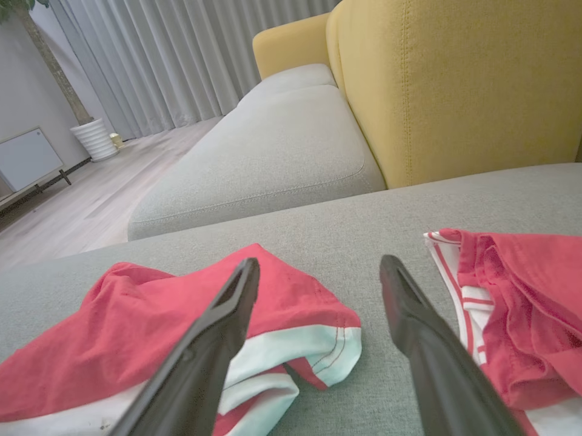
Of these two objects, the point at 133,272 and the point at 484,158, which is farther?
the point at 484,158

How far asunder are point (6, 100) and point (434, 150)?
3485 millimetres

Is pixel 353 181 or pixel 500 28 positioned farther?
pixel 353 181

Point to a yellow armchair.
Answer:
(460,79)

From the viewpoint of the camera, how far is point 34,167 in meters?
2.397

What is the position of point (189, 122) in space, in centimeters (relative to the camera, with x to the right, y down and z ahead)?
(-122.4, -115.1, 382.0)

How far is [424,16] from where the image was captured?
1.284 feet

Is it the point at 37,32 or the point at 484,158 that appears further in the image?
the point at 37,32

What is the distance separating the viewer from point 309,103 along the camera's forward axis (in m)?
1.080

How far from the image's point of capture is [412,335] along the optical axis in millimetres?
74

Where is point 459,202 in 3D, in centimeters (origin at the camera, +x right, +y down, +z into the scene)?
(19.0, -1.8, 32.5)

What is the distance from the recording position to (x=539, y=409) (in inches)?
4.98

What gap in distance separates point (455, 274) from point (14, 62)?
152.54 inches

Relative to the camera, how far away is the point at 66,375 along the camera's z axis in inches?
7.44

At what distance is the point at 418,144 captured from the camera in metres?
0.478

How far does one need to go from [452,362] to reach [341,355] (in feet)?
0.419

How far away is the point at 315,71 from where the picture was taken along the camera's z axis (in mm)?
2062

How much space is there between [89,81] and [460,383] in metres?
4.477
